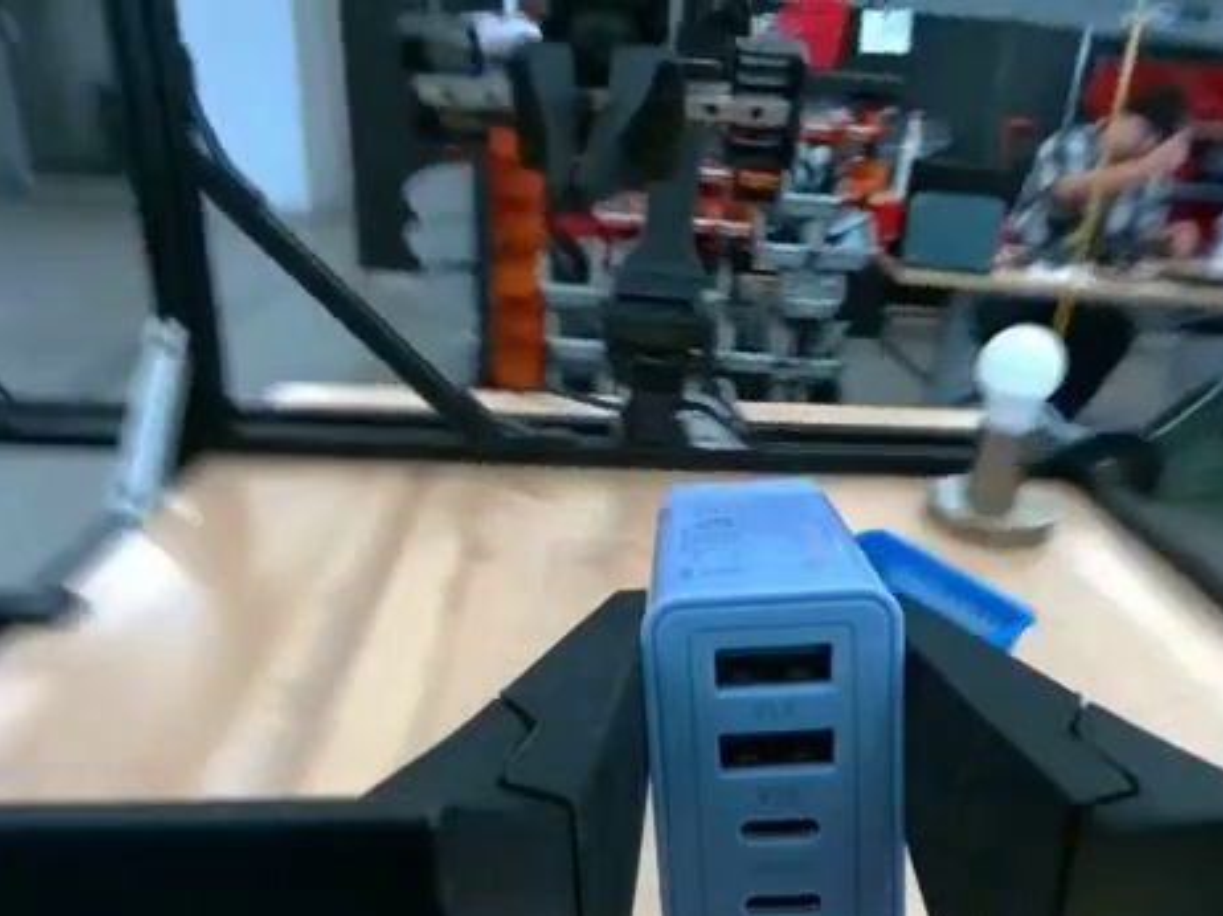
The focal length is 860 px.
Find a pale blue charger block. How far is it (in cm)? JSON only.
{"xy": [774, 716], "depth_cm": 8.5}
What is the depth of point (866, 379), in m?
2.608
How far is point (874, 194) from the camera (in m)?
2.127
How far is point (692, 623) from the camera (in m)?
0.084
